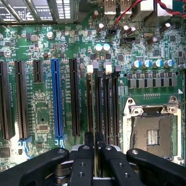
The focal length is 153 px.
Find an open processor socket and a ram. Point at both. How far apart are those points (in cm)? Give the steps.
Open processor socket: at (152, 133), depth ≈ 19.2 cm
Ram: at (92, 104), depth ≈ 18.4 cm
Offset in the image plane ≈ 8.5 cm
Depth offset = 19.2 − 18.4 = 0.8 cm
Distance = √(offset in the image plane² + depth offset²) = √(8.5² + 0.8²) = 8.5 cm
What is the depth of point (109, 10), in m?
0.167
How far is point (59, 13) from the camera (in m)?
0.155
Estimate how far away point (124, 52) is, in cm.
18.6
